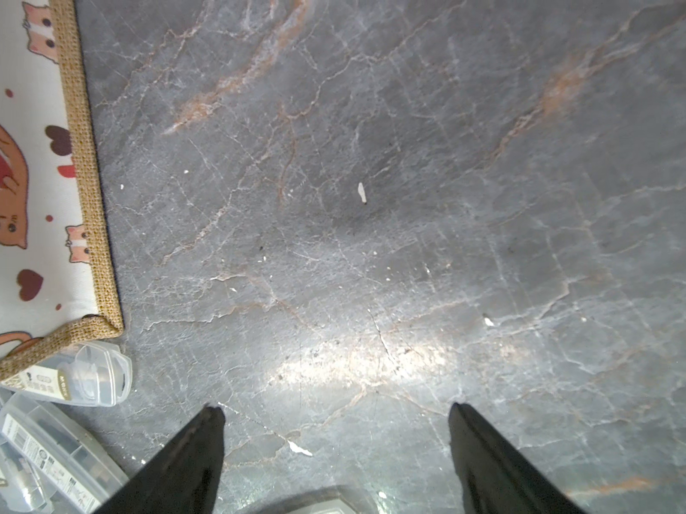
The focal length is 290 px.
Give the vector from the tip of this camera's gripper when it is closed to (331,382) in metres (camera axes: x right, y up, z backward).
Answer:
(-0.005, -0.016, -0.068)

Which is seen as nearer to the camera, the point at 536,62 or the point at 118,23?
the point at 536,62

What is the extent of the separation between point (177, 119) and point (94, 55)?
0.193 feet

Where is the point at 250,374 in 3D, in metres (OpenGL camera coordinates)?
(-0.057, -0.067, -0.175)

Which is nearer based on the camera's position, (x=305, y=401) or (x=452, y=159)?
(x=452, y=159)

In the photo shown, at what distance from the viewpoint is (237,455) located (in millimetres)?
192

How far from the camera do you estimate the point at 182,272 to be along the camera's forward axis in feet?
0.562

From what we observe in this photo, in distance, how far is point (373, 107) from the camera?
12.9 cm

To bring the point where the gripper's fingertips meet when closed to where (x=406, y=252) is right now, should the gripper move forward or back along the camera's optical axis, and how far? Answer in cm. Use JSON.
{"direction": "forward", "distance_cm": 4.4}

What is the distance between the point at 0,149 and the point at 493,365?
255 millimetres

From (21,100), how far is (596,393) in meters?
0.310

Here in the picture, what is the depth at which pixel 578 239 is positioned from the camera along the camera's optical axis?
0.399ft

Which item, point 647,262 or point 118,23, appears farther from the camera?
point 118,23

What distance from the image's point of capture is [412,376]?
15.1 centimetres

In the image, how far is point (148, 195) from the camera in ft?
0.542

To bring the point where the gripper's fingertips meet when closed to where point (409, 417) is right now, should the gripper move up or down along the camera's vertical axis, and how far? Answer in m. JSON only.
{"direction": "down", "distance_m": 0.031}

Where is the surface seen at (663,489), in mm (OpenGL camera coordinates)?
(146, -99, -135)

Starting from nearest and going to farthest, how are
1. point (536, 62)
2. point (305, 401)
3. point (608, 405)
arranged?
point (536, 62)
point (608, 405)
point (305, 401)

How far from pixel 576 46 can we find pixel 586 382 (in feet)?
0.429

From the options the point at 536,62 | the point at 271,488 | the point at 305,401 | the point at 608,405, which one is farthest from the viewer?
the point at 271,488

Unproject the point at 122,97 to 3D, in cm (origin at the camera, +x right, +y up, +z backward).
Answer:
(-12.1, 8.2, -15.6)

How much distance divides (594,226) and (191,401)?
0.785 feet

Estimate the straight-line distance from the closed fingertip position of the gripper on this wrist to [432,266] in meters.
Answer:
0.076

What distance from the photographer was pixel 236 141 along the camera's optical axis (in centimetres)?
14.6

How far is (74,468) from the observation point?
0.208 meters

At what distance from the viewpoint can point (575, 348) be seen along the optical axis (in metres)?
0.131
